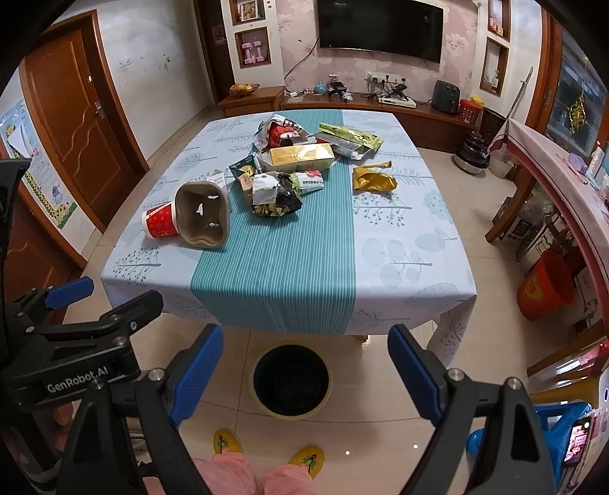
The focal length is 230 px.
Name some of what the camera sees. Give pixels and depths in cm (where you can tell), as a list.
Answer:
- yellow box (301, 155): 38.1 cm
- low TV cabinet (343, 105): 150.4 cm
- brown pulp cup tray (204, 214): 35.3 cm
- crumpled foil bag (280, 196): 32.5 cm
- orange bucket (544, 291)
- table (400, 267): 29.6 cm

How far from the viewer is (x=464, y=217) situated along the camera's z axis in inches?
48.06

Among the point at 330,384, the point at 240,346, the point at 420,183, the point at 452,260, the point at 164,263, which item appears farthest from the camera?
the point at 240,346

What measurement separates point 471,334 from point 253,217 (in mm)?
1026

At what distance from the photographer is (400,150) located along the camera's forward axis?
47.2cm

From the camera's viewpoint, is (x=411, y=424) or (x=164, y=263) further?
(x=411, y=424)

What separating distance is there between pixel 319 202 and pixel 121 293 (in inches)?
16.39

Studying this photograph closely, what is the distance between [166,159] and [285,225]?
7.868ft

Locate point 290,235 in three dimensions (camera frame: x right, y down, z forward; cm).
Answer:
(-2.2, -3.9, 34.0)

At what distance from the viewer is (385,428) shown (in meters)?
0.657

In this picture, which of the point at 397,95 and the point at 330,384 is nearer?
the point at 330,384

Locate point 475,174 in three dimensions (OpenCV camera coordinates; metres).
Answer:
(1.468, -0.762, 1.513)

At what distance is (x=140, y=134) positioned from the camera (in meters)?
1.691

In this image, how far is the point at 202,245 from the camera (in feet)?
1.094

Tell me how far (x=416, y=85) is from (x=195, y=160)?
2.129 metres

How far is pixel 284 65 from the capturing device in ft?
4.982

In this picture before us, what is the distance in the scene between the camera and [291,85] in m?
1.683

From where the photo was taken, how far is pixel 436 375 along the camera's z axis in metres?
0.080
